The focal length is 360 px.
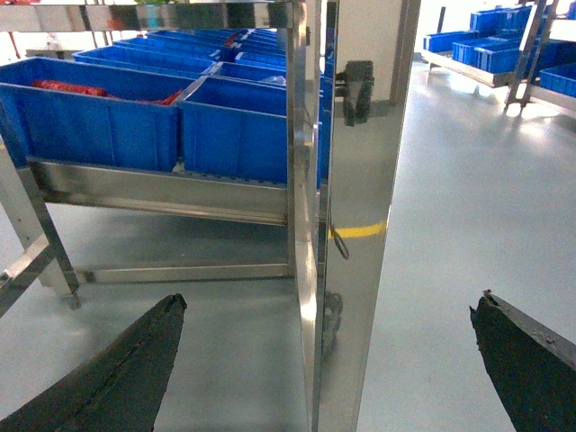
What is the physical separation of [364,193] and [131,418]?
0.540ft

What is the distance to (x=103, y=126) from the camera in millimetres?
816

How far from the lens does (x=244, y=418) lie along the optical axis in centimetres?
66.2

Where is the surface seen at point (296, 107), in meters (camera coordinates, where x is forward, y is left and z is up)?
(0.700, -0.002, 0.228)

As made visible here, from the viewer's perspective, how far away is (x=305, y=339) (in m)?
0.599

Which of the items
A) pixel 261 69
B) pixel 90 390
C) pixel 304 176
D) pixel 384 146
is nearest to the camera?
pixel 90 390

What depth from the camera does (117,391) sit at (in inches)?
2.89

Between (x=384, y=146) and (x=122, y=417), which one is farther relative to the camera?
(x=384, y=146)

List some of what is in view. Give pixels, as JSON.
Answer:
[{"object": "polished steel post", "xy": [360, 225]}, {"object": "separate rack", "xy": [493, 78]}]

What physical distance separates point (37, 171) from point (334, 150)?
2.900 ft

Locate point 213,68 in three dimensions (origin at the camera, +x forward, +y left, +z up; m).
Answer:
(1.288, 0.295, 0.561)

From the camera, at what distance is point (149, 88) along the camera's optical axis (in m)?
1.074

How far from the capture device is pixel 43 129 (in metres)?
0.818

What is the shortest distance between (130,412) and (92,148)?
0.915m

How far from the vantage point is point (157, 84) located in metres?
1.068

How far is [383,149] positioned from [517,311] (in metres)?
0.128

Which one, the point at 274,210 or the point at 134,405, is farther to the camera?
the point at 274,210

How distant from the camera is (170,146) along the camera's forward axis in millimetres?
857
